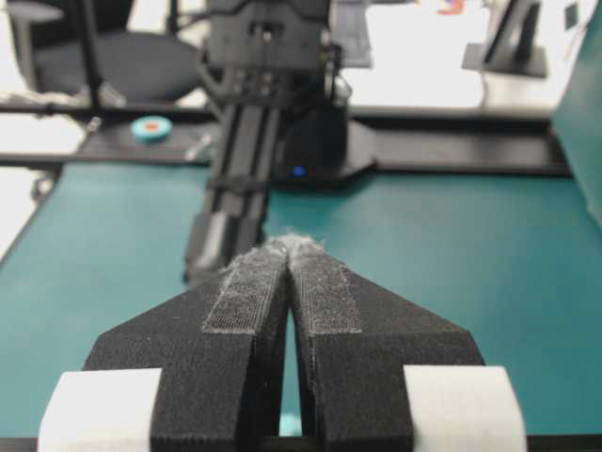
- Depth order question: does the spot at (372, 15) come after the spot at (507, 120) going away from the camera?
1) No
2) Yes
- 2) Yes
- depth from camera for the spot at (468, 135)
1) 39.1 cm
2) 79.9 cm
- 2) 79.9 cm
- How much distance separates the camera from the spot at (174, 114)?
1) 50.2 cm
2) 78.9 cm
- 2) 78.9 cm
- What distance is the spot at (213, 342) from the camera at?
1) 4.9 cm
2) 13.7 cm
3) 3.0 cm
4) 8.2 cm
- 4) 8.2 cm
- The spot at (138, 263) is how far from the camera?
1) 54.8 cm
2) 36.2 cm
- 1) 54.8 cm
